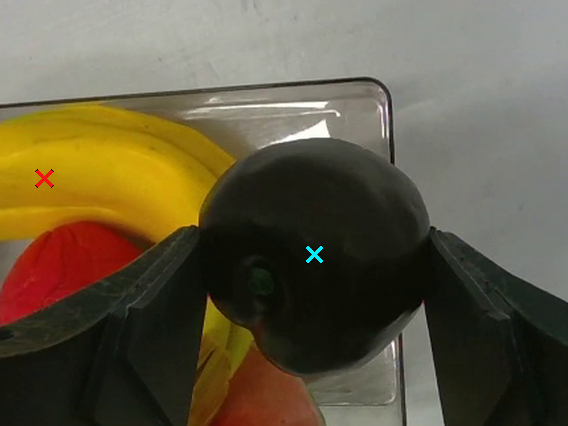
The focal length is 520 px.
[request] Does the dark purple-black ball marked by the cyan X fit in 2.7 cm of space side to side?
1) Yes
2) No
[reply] 2) No
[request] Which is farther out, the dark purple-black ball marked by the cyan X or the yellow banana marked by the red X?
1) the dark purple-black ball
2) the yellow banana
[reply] 2) the yellow banana
